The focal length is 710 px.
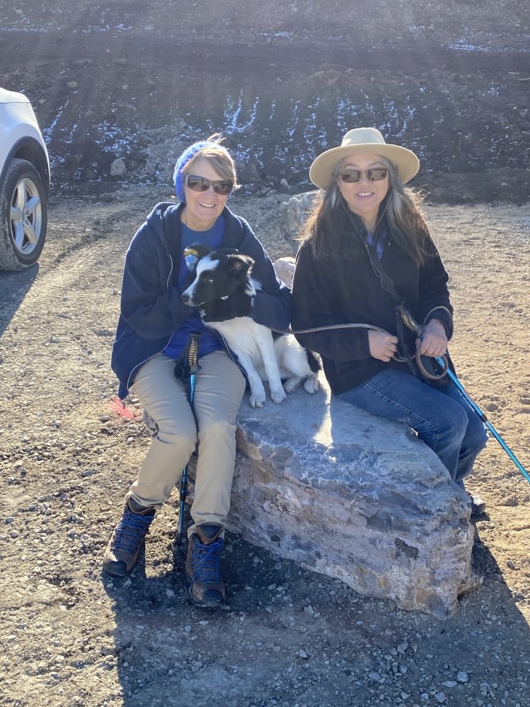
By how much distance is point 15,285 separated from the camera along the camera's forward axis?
6.58 metres

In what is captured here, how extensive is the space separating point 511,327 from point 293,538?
346 cm

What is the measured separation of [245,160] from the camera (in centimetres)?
1165

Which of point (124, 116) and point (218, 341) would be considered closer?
point (218, 341)

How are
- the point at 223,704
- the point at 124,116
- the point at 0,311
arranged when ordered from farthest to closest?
the point at 124,116
the point at 0,311
the point at 223,704

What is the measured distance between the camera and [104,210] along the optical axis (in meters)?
9.03

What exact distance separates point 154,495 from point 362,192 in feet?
5.69

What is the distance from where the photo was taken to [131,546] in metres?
3.33

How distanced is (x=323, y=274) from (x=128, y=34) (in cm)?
1733

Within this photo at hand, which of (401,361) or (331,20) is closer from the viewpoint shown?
(401,361)

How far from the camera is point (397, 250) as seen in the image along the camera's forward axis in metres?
3.46

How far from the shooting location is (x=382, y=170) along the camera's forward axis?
11.0 feet

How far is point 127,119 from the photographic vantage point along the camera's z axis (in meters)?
12.7

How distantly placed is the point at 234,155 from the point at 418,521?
9835 millimetres

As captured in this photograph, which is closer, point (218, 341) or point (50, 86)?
point (218, 341)

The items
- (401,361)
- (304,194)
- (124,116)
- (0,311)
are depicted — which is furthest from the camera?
(124,116)

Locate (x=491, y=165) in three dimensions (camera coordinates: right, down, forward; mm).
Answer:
(3810, -3158, 11922)

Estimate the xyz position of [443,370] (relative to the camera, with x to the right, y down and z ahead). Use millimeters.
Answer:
(883, 83, 3488)

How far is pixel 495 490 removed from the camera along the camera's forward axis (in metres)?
3.95

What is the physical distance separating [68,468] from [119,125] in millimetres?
9811

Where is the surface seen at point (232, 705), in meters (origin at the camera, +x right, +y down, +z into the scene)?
(-0.12, 1.33, 2.67)

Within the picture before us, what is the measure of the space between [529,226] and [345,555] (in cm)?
655

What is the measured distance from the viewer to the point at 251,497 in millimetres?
3492
